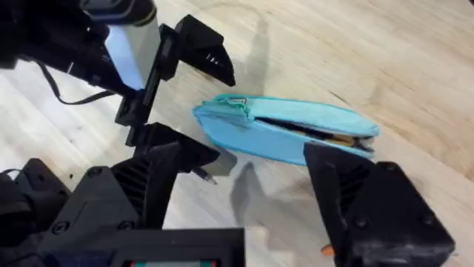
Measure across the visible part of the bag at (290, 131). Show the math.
True size: about 22.5 cm
Opposite edges: (199, 121), (369, 140)
Apparent size = sqrt((369 - 199)^2 + (140 - 121)^2) = 171 px
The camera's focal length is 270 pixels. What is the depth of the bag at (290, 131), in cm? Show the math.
Depth = focal length * true size / apparent size = 270 * 22.5 / 171 = 35.5 cm
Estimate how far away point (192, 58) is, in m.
0.310
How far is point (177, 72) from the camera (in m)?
0.451
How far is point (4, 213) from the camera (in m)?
0.323
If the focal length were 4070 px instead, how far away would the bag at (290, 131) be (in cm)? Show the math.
Depth = focal length * true size / apparent size = 4070 * 22.5 / 171 = 535.5 cm
